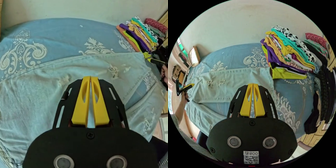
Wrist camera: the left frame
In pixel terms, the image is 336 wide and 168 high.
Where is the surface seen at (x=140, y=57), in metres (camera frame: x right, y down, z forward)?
(0.456, -0.208, 0.457)

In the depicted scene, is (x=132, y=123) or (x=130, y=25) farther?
(x=130, y=25)

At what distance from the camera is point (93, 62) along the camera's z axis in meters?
0.302

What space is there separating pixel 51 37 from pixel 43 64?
16.1cm

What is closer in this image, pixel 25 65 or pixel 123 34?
pixel 25 65

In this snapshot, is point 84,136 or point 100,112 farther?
point 100,112

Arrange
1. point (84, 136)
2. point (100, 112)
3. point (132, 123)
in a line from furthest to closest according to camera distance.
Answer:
point (132, 123)
point (100, 112)
point (84, 136)

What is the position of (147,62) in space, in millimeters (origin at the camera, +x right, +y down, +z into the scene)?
(617, -205, 523)

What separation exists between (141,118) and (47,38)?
58.9cm

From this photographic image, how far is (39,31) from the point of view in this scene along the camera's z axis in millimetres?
279

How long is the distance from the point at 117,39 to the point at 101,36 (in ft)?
0.539

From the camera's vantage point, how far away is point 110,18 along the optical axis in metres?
0.489

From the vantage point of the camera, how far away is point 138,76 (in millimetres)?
367

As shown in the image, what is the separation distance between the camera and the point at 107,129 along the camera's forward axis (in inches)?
2.02

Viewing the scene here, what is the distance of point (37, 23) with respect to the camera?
0.967 ft

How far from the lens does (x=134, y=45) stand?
48.2cm

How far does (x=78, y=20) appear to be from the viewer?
402mm

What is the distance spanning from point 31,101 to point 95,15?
0.708m

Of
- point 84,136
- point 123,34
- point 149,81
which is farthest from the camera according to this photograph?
point 123,34

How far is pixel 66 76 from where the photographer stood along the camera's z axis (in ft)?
0.813

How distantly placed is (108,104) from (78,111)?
0.033 m

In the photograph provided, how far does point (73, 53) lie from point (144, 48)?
57.3 centimetres

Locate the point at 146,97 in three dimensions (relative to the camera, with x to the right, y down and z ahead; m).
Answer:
(0.361, 0.085, 0.323)
